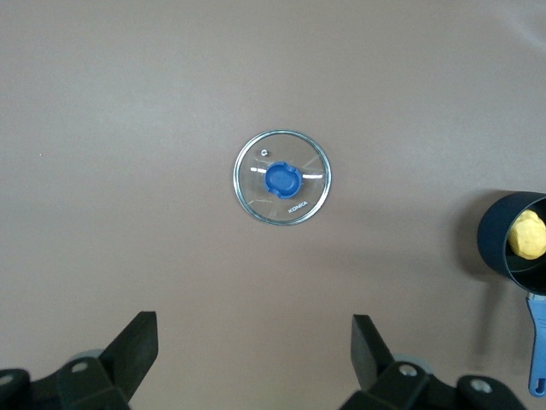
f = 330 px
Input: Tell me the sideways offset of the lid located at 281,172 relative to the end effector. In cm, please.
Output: Roughly 2 centimetres to the right for the lid located at 281,172.
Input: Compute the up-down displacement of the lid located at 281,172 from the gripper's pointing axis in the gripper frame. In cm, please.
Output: Estimate: 9 centimetres up.
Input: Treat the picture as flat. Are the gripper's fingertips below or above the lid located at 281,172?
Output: The gripper's fingertips appear below the lid located at 281,172 in the picture.
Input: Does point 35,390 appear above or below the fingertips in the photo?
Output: In the photo, point 35,390 is below the fingertips.
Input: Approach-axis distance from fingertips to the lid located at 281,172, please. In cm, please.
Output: About 38 centimetres.
